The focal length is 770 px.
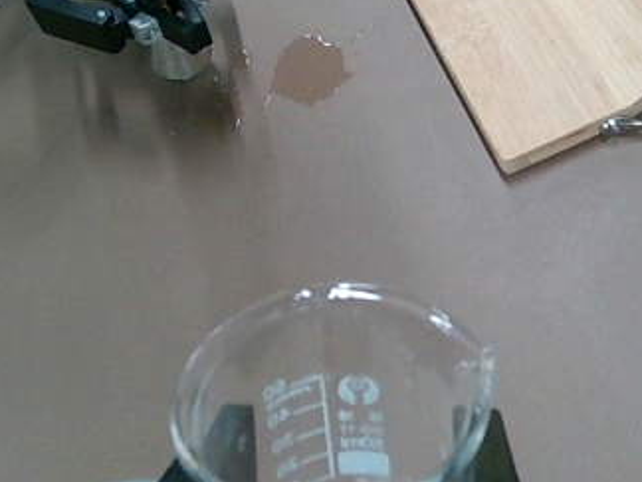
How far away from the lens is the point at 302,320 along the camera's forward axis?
0.19 m

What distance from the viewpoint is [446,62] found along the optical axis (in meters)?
0.46

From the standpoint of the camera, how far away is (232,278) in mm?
463

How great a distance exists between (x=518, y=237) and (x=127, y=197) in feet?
0.83

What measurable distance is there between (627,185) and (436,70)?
0.14 m

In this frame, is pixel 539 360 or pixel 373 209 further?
pixel 373 209

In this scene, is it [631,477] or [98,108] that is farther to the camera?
[98,108]

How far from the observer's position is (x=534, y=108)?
0.42m

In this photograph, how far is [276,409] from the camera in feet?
0.58

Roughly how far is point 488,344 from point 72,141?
324mm

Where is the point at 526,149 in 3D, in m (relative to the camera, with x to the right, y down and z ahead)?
(0.114, -0.051, 0.416)

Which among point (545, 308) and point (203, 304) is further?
point (203, 304)

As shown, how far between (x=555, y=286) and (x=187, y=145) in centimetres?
25.7

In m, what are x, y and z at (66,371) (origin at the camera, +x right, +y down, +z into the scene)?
(-0.147, 0.075, 0.475)

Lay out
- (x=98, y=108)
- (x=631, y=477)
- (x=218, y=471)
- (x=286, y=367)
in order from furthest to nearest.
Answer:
(x=98, y=108) → (x=631, y=477) → (x=286, y=367) → (x=218, y=471)

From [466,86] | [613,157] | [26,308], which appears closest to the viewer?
[613,157]

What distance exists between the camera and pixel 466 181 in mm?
439

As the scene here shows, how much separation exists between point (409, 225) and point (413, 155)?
1.80 inches

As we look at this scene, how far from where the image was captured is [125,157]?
0.53 metres

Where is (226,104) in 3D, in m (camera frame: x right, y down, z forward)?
(-0.062, -0.092, 0.519)

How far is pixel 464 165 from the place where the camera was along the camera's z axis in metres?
0.44

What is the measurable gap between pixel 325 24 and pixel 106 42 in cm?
14.7

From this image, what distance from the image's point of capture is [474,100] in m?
0.44
